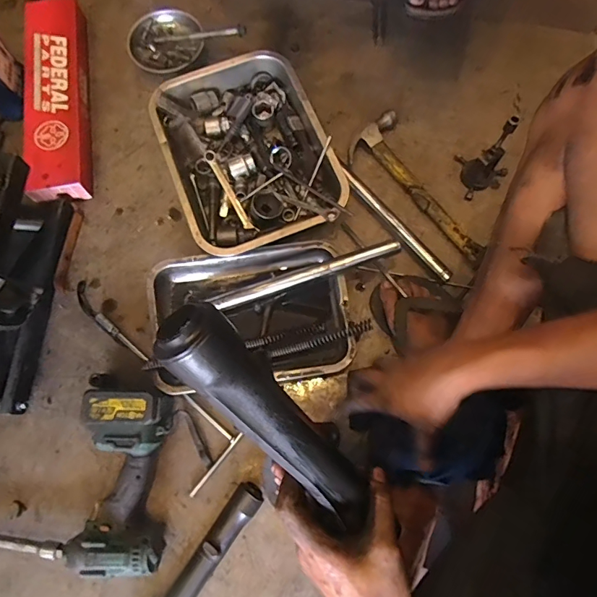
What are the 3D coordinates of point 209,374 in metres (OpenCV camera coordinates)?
(-0.050, 0.043, 0.241)

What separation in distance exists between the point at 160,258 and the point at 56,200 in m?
0.227

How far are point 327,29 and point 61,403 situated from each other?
895mm

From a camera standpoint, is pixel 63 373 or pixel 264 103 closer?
pixel 63 373

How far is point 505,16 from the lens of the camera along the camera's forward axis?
90.7cm

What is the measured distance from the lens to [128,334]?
72.0 centimetres

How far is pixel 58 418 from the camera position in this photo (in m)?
0.687

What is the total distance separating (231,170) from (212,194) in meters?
0.061

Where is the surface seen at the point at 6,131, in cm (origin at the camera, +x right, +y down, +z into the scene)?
(-57.7, -33.0, 84.4)

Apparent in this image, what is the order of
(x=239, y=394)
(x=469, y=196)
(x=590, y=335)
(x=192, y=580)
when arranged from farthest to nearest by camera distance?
(x=469, y=196)
(x=192, y=580)
(x=590, y=335)
(x=239, y=394)

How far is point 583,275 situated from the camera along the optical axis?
401mm

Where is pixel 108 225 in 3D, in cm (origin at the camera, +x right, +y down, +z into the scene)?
(-34.9, -13.4, 78.6)

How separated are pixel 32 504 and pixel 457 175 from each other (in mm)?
890

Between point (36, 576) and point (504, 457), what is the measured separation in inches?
26.61

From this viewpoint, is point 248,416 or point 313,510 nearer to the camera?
point 248,416

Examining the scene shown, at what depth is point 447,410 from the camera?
404mm

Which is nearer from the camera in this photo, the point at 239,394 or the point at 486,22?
the point at 239,394

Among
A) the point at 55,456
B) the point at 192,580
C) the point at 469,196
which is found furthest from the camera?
the point at 469,196

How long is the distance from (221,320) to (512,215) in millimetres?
366

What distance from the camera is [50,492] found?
26.01 inches

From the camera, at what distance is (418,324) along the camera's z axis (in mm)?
650

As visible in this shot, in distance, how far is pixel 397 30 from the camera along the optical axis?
0.903 metres

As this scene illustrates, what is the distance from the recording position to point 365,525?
354 mm
